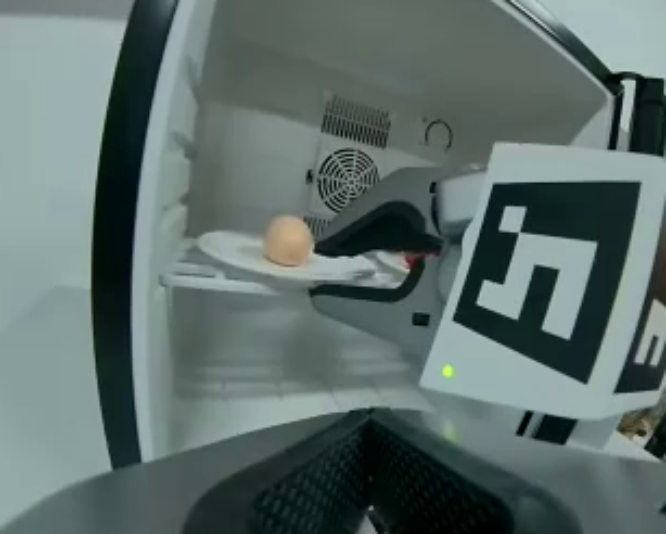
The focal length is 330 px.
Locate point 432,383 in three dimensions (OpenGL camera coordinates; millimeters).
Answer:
(35, -41, -109)

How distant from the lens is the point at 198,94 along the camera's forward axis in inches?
8.29

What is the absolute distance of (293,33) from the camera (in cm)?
27.9

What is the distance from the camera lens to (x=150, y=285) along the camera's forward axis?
166 millimetres

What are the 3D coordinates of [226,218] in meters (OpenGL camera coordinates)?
(-0.121, 0.055, -0.362)

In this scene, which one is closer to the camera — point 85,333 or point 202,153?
point 202,153

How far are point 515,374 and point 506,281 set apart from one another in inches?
1.13

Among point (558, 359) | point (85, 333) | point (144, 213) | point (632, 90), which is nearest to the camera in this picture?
point (558, 359)

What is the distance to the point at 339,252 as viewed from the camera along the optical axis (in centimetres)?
22.0

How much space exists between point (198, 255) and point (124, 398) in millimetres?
120

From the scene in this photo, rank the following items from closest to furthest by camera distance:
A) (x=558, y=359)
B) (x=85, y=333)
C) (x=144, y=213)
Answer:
(x=558, y=359), (x=144, y=213), (x=85, y=333)

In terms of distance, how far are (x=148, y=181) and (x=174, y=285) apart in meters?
0.077

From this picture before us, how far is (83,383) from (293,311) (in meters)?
0.332

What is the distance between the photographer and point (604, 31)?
2.308ft

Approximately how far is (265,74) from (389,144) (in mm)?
174

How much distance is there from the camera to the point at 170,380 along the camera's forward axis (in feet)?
0.895

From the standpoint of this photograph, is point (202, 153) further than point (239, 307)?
No

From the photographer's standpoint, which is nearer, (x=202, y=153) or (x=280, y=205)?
(x=202, y=153)

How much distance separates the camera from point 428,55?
0.277 meters

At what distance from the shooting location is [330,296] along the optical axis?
8.00 inches

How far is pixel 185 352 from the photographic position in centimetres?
37.9

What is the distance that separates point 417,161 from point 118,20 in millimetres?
663

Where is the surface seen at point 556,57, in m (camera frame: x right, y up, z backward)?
(0.191, 0.182, -0.214)
